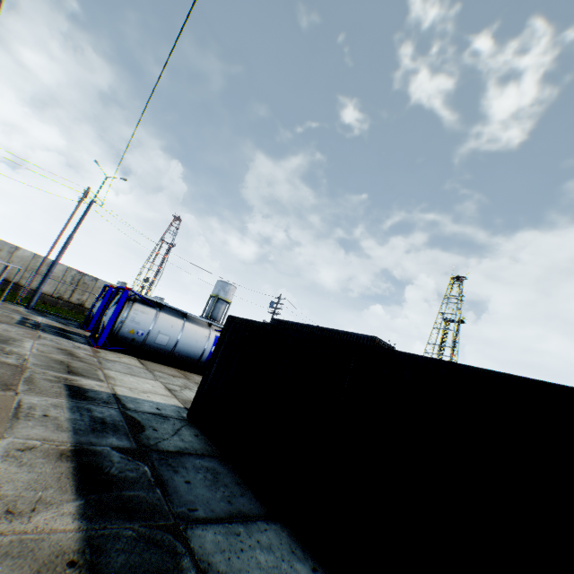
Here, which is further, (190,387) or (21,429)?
(190,387)

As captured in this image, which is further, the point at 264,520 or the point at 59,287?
the point at 59,287

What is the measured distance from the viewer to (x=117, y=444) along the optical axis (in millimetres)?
4953

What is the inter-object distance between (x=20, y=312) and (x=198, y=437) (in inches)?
573

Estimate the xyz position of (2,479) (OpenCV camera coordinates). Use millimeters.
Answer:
(-3190, 2155, 3215)

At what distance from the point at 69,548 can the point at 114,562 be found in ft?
1.43

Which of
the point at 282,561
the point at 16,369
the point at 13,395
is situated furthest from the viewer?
the point at 16,369

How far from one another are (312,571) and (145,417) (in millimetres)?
4808

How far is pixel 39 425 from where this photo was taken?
464 cm

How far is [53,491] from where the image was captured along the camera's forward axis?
10.9ft

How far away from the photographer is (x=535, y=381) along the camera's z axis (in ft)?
10.2

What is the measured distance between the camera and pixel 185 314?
15.9m

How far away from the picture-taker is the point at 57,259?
1791cm

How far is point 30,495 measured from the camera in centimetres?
314

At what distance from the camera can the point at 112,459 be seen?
4.43m

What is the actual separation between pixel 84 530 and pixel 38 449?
1755 millimetres

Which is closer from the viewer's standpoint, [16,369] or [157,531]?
[157,531]

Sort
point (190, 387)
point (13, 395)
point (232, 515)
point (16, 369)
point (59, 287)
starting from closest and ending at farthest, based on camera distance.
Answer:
point (232, 515), point (13, 395), point (16, 369), point (190, 387), point (59, 287)

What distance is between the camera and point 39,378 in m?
6.72

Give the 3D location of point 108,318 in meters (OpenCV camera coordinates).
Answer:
(-8.62, 1.53, 13.82)

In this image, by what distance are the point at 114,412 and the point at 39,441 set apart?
7.25 ft

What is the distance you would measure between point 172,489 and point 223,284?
2022 inches

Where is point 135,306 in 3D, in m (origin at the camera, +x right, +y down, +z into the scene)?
(-7.38, 0.94, 14.01)
